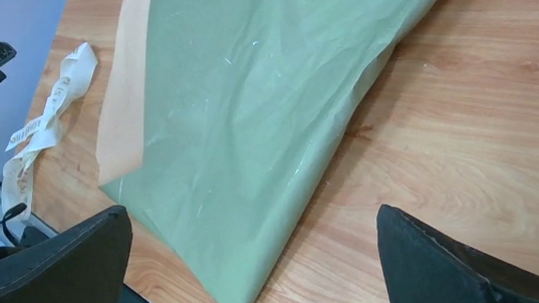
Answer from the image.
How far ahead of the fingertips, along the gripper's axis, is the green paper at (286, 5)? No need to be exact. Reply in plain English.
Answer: 0.23 meters along the approach axis.
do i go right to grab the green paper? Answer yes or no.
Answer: Yes
